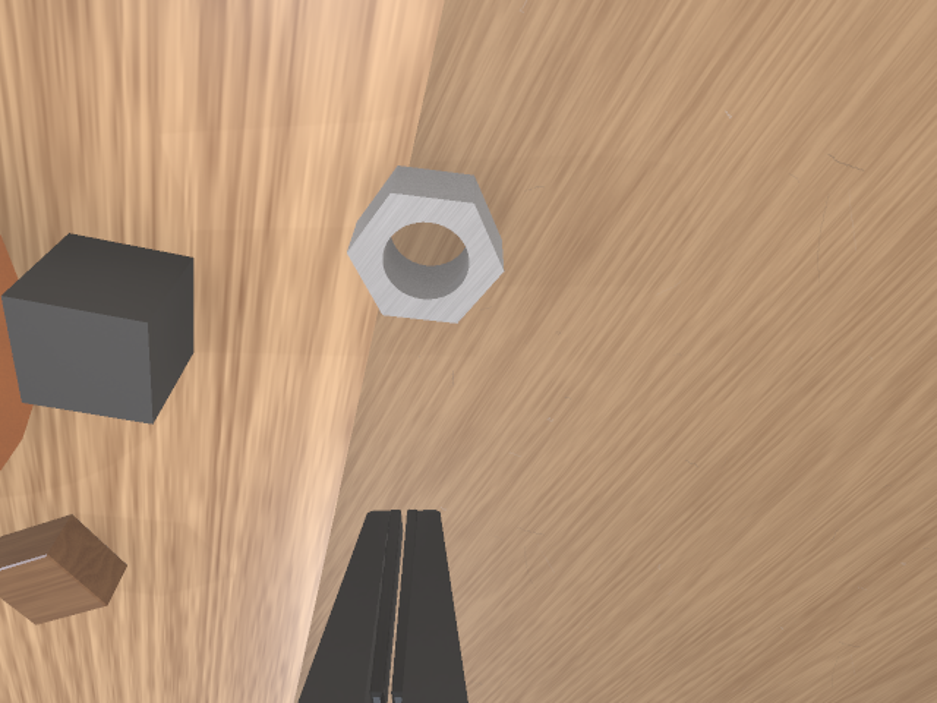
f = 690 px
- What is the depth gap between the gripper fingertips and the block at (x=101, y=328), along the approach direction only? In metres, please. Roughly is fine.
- About 0.06 metres.
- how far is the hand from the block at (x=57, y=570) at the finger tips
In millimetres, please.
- Estimated at 184 millimetres.
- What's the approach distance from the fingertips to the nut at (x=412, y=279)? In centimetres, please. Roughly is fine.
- Approximately 8 centimetres.
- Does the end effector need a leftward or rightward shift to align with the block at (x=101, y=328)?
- Looks like left.
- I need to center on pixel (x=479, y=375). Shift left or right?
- Right, I think.
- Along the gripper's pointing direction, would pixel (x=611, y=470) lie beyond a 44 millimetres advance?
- yes
